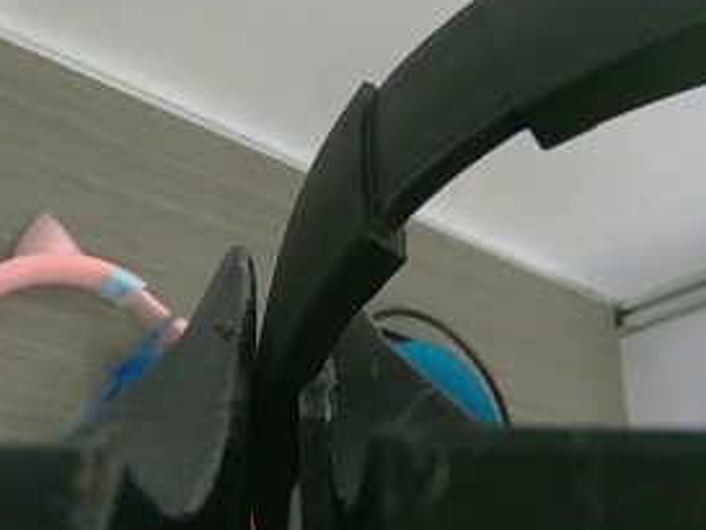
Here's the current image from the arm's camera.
How much distance separates the camera from the point at (477, 213), in metres?
Answer:
0.924
Tell me which of the point at (456, 283) and the point at (539, 104) is more distant from the lens.
Answer:
point at (456, 283)
Could you estimate how far the point at (627, 226) is from the camera, in metres?
Answer:
0.952
Which has the larger distance to the camera, the point at (696, 275) or the point at (81, 378)?
Answer:
point at (696, 275)
